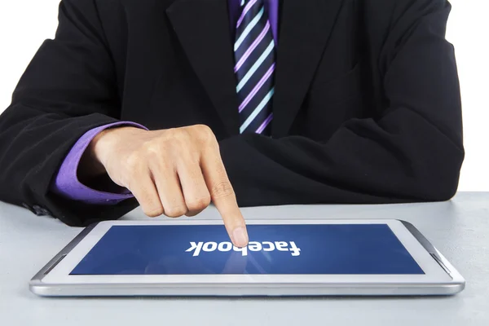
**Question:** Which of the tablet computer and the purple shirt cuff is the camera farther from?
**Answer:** purple shirt cuff

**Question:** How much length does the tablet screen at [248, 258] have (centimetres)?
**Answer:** 20.6

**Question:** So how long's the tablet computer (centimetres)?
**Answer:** 25.4

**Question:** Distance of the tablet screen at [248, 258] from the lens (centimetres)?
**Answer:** 46.9

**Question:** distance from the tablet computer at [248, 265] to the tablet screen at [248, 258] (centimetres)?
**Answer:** 1.1

